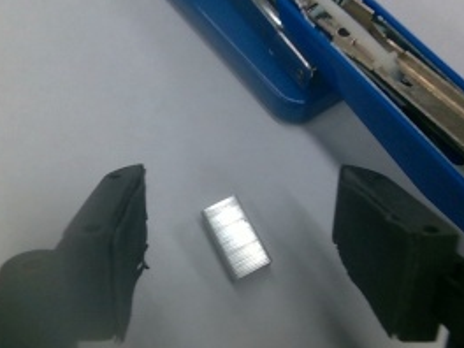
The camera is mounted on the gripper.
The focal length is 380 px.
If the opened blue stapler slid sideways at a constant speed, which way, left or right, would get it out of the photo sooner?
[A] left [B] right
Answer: B
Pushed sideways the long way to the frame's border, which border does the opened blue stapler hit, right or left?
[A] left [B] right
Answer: A
